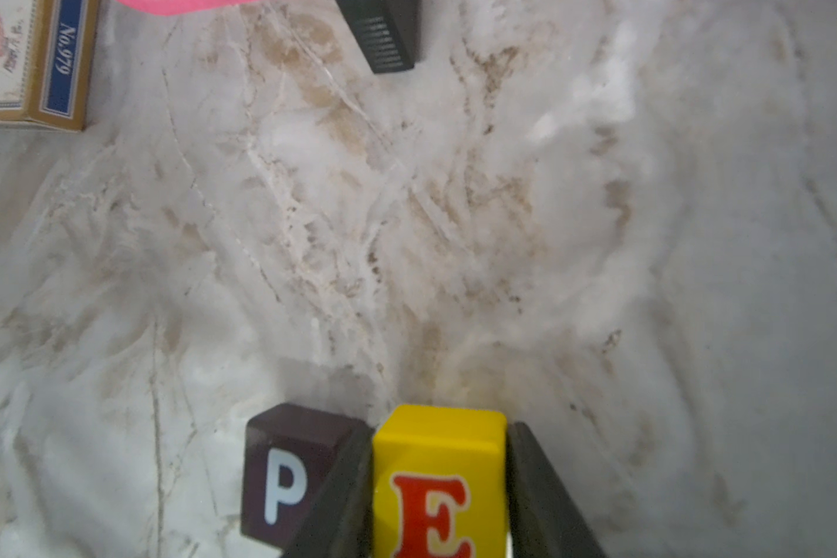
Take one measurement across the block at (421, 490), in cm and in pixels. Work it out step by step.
Actual size ≈ 2.6 cm
Endpoints: (373, 490), (505, 490)
Size in pixels = 505 − 373 = 132 px
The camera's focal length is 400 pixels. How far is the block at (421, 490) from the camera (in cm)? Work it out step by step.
Distance from the camera = focal length × actual size ÷ size in pixels = 400 × 2.6 ÷ 132 = 7.9 cm
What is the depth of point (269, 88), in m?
0.136
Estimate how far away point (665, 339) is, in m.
0.089
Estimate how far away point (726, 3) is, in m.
0.089
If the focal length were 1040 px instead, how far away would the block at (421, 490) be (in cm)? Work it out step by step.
Distance from the camera = focal length × actual size ÷ size in pixels = 1040 × 2.6 ÷ 132 = 20.5 cm
